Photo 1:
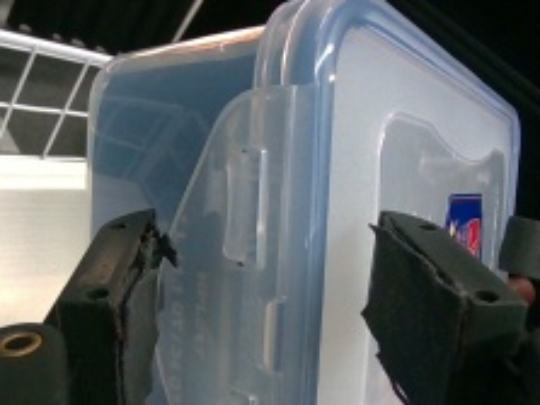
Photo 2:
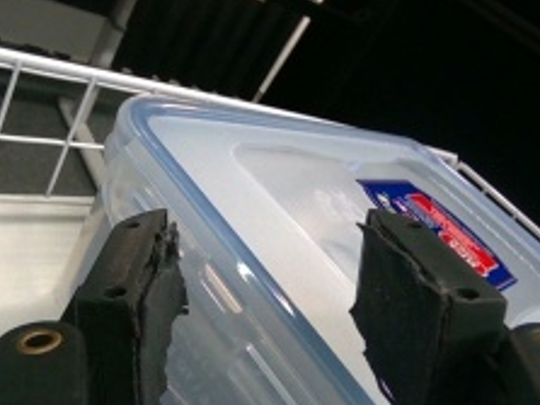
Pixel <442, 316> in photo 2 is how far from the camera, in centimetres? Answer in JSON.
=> {"value_cm": 7.6}
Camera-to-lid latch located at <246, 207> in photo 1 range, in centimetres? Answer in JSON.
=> {"value_cm": 11.6}
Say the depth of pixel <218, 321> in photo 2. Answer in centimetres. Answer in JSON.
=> {"value_cm": 11.8}
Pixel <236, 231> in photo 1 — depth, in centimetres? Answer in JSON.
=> {"value_cm": 11.9}
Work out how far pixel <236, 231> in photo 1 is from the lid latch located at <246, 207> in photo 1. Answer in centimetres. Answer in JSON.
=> {"value_cm": 0.7}
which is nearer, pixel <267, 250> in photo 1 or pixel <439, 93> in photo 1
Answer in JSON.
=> {"value": "pixel <267, 250> in photo 1"}
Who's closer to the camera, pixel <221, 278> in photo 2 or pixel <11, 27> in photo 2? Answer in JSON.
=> {"value": "pixel <221, 278> in photo 2"}
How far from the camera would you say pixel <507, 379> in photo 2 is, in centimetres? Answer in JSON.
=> {"value_cm": 6.8}
